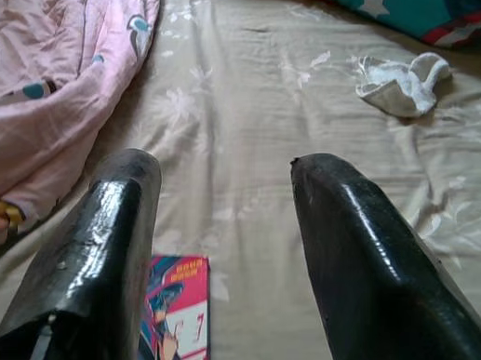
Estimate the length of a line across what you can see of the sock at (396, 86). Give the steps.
Real size ≈ 14.6 cm
Edge pixels: (355, 90), (435, 84)
Size in the image = √((435 − 355)² + (90 − 84)²) = 80 px
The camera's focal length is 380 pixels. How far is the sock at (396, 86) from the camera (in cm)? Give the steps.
Depth = focal length × real size / size in the image = 380 × 14.6 / 80 = 69.3 cm
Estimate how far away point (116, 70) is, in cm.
58.1
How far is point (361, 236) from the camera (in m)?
0.064
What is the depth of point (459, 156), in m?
0.587
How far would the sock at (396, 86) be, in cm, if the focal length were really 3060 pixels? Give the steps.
Depth = focal length × real size / size in the image = 3060 × 14.6 / 80 = 558.5 cm
